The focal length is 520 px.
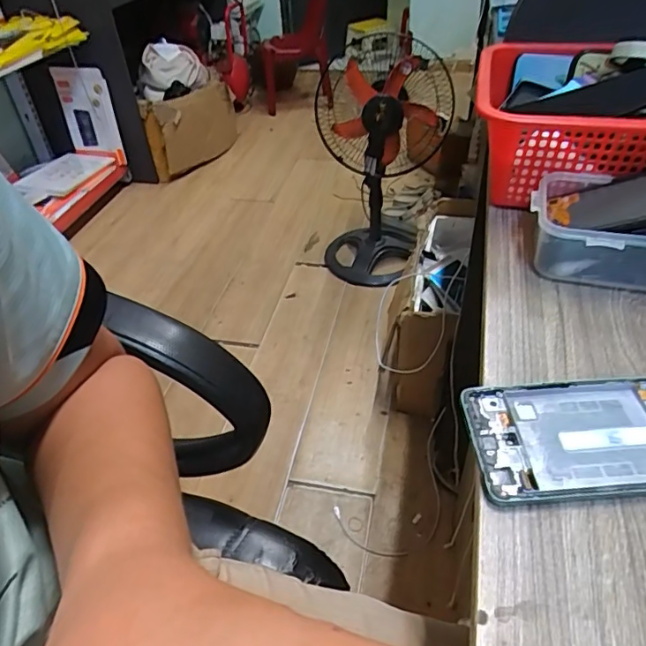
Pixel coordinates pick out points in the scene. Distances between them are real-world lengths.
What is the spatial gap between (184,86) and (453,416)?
1783 millimetres

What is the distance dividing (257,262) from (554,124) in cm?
136.5

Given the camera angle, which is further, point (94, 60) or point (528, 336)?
point (94, 60)

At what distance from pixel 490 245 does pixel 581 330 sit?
0.389ft

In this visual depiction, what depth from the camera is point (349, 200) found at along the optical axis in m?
2.006

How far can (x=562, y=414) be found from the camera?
30.3cm

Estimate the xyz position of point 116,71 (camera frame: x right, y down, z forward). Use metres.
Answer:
(-0.768, -0.932, 1.917)

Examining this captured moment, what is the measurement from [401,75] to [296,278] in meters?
0.666

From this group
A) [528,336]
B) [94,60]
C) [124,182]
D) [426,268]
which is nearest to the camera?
[528,336]

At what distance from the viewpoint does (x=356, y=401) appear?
4.118ft

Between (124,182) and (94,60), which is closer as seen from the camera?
(94,60)

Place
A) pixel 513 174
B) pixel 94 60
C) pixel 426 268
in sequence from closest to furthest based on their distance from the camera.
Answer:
pixel 513 174 → pixel 426 268 → pixel 94 60

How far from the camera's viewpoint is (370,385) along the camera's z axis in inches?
50.05

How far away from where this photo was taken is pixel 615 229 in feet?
1.183

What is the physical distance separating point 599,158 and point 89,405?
41.3 centimetres

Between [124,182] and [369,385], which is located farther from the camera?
[124,182]

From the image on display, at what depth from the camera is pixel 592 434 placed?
0.956 ft

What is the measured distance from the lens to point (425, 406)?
3.632 ft

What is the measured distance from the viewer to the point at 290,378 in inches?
47.83

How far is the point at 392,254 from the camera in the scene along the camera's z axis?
1612mm

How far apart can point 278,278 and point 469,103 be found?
38.71 inches

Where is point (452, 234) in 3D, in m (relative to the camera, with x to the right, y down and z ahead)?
(0.320, -0.219, 1.277)

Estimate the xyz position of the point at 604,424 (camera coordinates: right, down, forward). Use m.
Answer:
(0.161, 0.058, 0.295)
